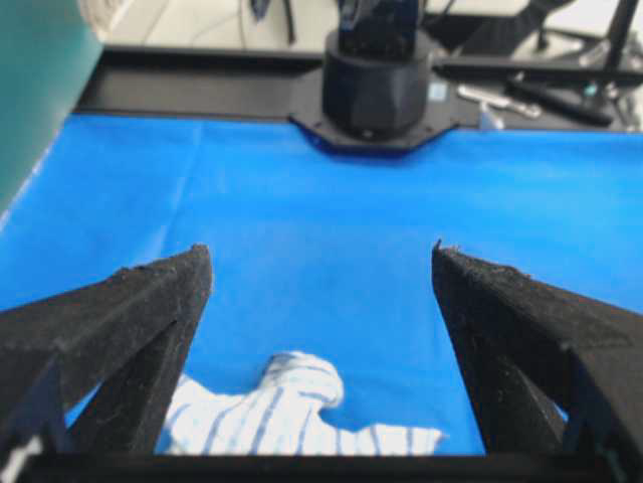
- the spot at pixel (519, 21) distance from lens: 204.4 cm.
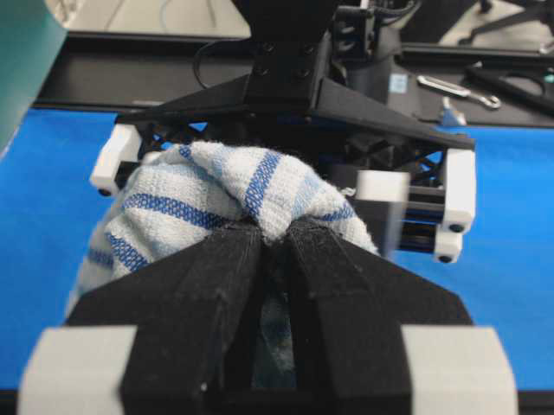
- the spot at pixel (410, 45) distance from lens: 78.3 cm.
